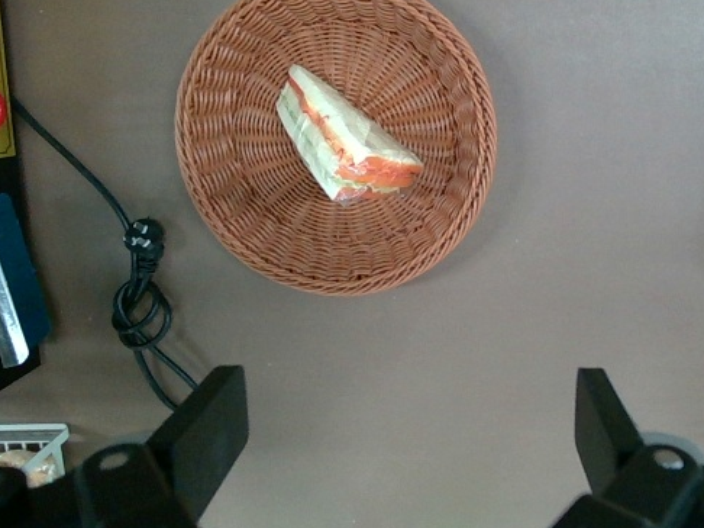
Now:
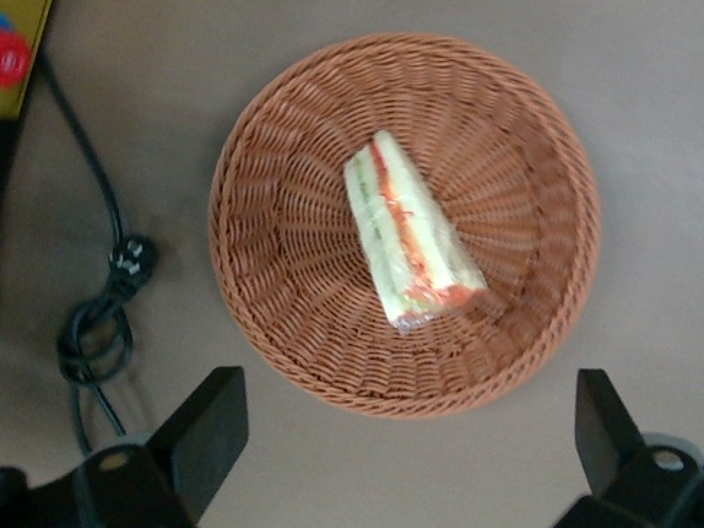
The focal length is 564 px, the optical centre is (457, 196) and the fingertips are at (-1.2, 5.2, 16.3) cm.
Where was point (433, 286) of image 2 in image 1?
[355, 161]
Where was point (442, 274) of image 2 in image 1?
[358, 150]
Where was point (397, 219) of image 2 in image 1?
[319, 124]
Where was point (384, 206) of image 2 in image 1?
[307, 119]
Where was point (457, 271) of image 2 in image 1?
[377, 149]
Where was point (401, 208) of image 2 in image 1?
[320, 115]
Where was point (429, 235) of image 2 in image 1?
[343, 126]
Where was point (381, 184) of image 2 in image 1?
[302, 105]
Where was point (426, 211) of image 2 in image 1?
[340, 111]
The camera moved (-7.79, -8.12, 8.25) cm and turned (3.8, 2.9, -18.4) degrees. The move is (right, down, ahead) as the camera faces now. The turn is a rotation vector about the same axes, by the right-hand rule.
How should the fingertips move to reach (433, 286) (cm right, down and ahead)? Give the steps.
In image 1: (355, 161)
Lens distortion: small
With the camera's turn undone = (355, 161) rotated by (-3.8, -2.9, 18.4) degrees = (337, 163)
Shift in y = 163 - 286 = -123 px
Pixels from centre = 163 - 196 = -33 px
Depth = (focal length · move down - pixels from centre · move ahead) / shift = (564 · (-8.12) - (-33) · 8.25) / (-123) = (-4579.68 - (-272.25)) / (-123) = -4307.43 / (-123) = 35.0 cm
Right of the camera = (x - centre x) · depth / focal length = (433 - 457) · 35.0 / 564 = -1.5 cm
Down from the camera = (y - centre y) · depth / focal length = (286 - 196) · 35.0 / 564 = 5.6 cm
From the fingertips = (right, down, depth) - fingertips = (-1.5, 5.6, 35.0) - (-1.2, 5.2, 16.3) = (-0.3, 0.4, 18.7) cm
Is that point where the fingertips would close? no
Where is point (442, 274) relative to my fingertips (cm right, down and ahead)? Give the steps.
In image 1: (358, 150)
Lens distortion: small
With the camera's turn undone = (358, 150) rotated by (-3.8, -2.9, 18.4) degrees = (343, 153)
Shift in y = 153 - 274 = -121 px
Pixels from centre = 153 - 196 = -43 px
Depth = (focal length · move down - pixels from centre · move ahead) / shift = (564 · (-8.12) - (-43) · 8.25) / (-121) = (-4579.68 - (-354.75)) / (-121) = -4224.93 / (-121) = 34.9 cm
Right of the camera = (x - centre x) · depth / focal length = (442 - 457) · 34.9 / 564 = -0.9 cm
Down from the camera = (y - centre y) · depth / focal length = (274 - 196) · 34.9 / 564 = 4.8 cm
From the fingertips = (right, down, depth) - fingertips = (-0.9, 4.8, 34.9) - (-1.2, 5.2, 16.3) = (0.3, -0.4, 18.6) cm
Is that point where the fingertips would close? no
